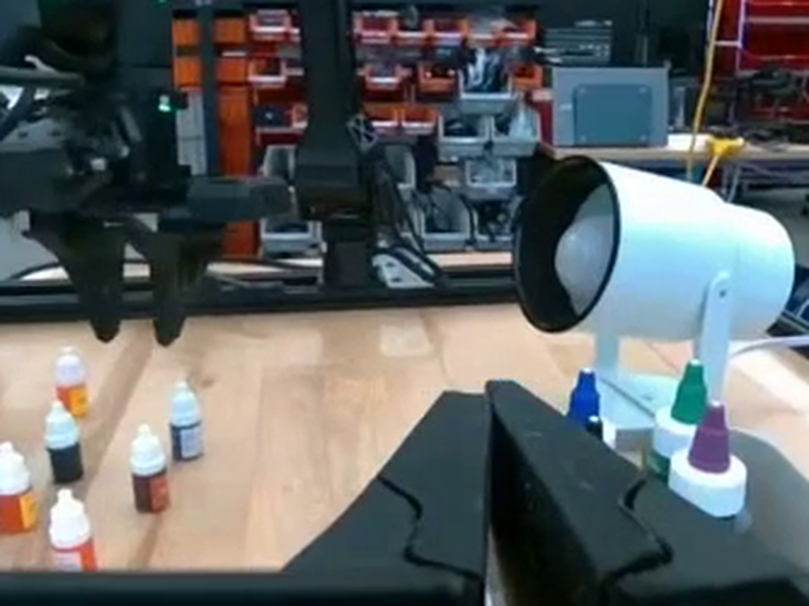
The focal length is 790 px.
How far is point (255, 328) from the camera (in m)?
0.71
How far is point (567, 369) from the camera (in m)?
0.62
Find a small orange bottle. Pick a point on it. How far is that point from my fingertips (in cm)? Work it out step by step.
Where the fingertips would meet: at (485, 409), depth ≈ 10.9 cm
Small orange bottle: at (13, 481), depth ≈ 40.9 cm
Ahead = object depth - fingertip depth = 40.9 - 10.9 = 30.0 cm
Right of the fingertips ≈ -21.9 cm
Down from the fingertips ≈ 8.9 cm
Distance = √(ahead² + right² + down²) = √(30.0² + (-21.9)² + 8.9²) = 38.2 cm
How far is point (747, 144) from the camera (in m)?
2.48
